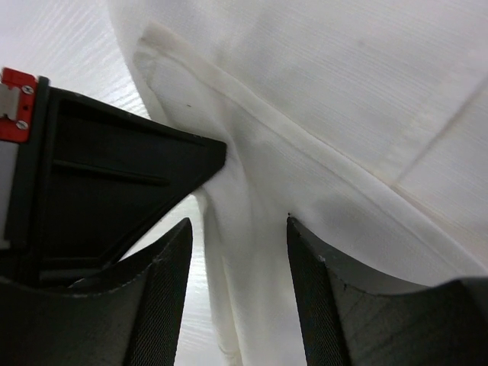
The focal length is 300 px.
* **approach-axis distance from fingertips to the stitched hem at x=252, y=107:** 38 millimeters
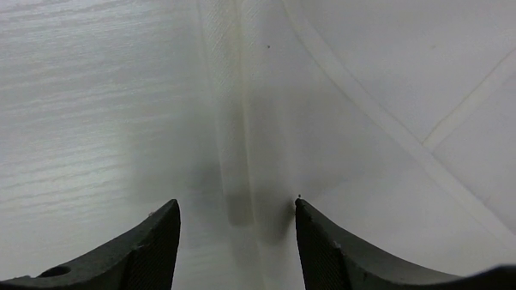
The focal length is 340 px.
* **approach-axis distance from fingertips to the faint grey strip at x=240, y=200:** 11 millimeters
